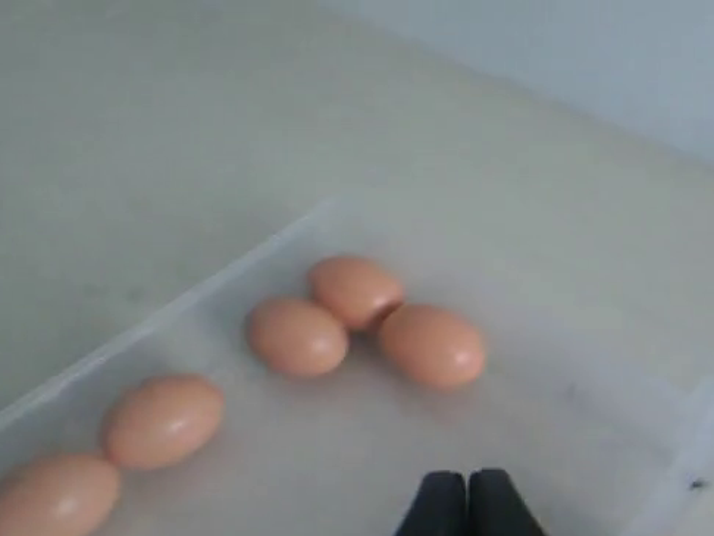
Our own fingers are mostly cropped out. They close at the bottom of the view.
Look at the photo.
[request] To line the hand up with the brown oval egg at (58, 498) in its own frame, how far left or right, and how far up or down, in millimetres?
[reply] left by 164 millimetres, then down by 100 millimetres
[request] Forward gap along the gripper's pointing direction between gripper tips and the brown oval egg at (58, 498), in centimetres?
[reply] approx. 15.9 centimetres
